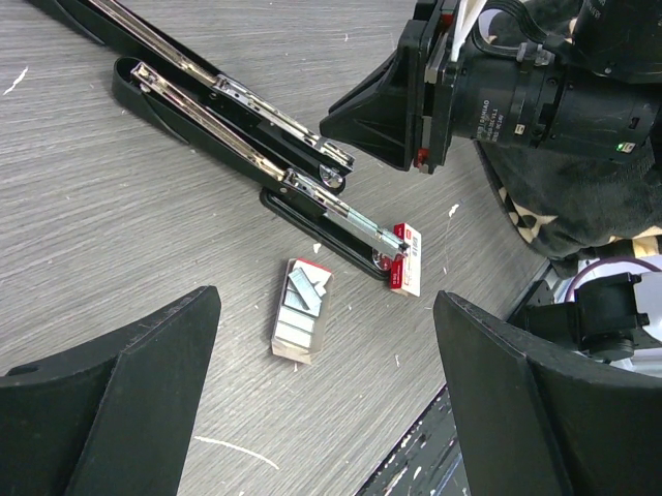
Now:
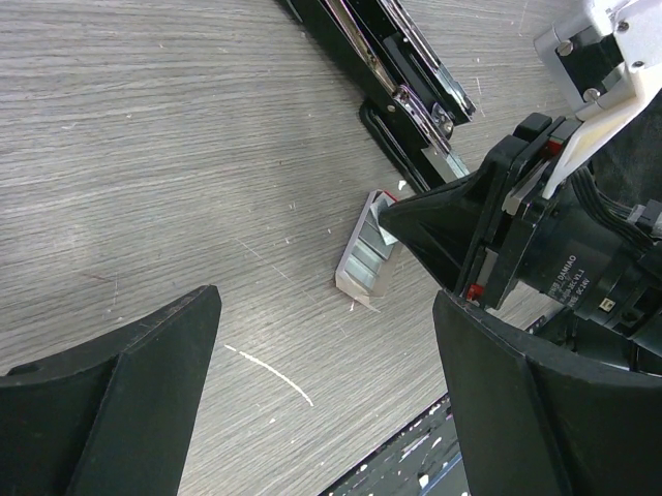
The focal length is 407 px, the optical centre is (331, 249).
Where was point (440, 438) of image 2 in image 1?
[419, 468]
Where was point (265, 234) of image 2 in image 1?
hidden
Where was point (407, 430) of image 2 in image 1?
[382, 468]
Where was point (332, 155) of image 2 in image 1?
[243, 241]
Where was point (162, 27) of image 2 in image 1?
[66, 182]
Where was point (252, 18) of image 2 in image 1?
[145, 152]
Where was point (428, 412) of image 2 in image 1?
[400, 446]
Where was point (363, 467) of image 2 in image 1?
out of view
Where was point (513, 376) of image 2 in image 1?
on the gripper
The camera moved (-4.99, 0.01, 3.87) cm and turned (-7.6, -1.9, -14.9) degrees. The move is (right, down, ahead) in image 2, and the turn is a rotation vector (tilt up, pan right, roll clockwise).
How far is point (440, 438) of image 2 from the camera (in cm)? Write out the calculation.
Same point in image 1: (419, 468)
Lens distortion: small
Corrected for the turn = (419, 468) rotated by (7.6, 1.9, 14.9) degrees = (378, 420)
Shift in x = 378 − 440 = -62 px
Pixels from centre = 378 − 331 = 47 px
Depth = (focal length × move right − pixels from centre × move ahead) / shift = (407 × (-4.99) − 47 × 3.87) / (-62) = (-2030.93 − 181.89) / (-62) = -2212.82 / (-62) = 35.7 cm
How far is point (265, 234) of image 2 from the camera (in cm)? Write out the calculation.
Same point in image 1: hidden, so can't triangulate
Estimated depth ≈ 24.8 cm
